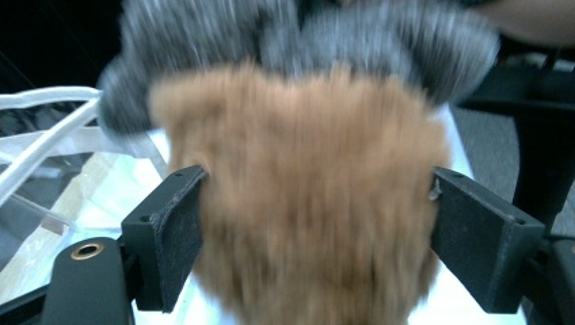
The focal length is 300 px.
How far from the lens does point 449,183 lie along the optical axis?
0.088 m

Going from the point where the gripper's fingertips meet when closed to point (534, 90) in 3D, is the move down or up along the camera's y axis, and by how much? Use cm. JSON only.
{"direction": "up", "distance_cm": 9.6}

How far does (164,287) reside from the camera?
7.0cm

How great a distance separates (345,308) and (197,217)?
5.5 cm

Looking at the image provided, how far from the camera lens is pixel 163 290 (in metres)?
0.070

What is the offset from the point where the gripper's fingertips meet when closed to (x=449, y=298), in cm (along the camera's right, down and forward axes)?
(13.2, 11.1, 14.1)

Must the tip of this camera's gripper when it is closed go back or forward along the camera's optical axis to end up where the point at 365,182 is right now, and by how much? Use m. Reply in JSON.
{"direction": "back", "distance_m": 0.022}

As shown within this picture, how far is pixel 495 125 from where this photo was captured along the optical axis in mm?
1221

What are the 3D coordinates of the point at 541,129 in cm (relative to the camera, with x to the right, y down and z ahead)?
(31.7, -4.2, 36.5)

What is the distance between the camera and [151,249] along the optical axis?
67 millimetres

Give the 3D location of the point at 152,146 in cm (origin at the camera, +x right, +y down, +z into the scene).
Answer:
(-10.8, -1.3, 23.5)

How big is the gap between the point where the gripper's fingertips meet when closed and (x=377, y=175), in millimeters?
28

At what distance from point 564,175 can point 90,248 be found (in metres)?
0.556

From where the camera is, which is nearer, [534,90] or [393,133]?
[393,133]

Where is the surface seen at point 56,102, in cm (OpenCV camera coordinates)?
(-18.1, -4.7, 22.8)

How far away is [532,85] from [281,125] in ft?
1.348

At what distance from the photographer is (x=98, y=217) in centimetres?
38.9

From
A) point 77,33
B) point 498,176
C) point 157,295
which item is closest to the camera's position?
point 157,295

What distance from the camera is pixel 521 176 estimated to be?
1.453ft

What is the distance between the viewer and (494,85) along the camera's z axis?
37.6cm

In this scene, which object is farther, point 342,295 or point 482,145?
point 482,145

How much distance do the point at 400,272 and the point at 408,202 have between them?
2.3cm

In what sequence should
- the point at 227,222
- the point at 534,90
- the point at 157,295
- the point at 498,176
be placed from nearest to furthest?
the point at 157,295
the point at 227,222
the point at 534,90
the point at 498,176

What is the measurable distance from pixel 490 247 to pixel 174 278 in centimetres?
7.9

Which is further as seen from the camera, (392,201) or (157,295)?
(392,201)

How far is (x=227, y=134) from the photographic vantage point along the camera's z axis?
10.0cm

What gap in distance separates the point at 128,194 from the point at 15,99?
0.680 feet
